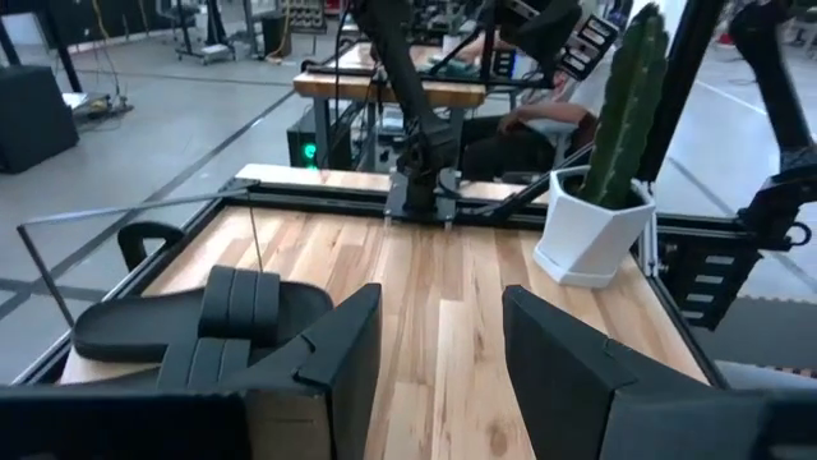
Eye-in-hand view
Operator: Going 60cm along the direction the fingers point: short of the black slide at (250, 311) still?
A. No B. Yes
Robot: A. No
Operator: Where's the black slide at (250, 311) relative to the claw, left or right?
A. right B. left
Robot: B. left
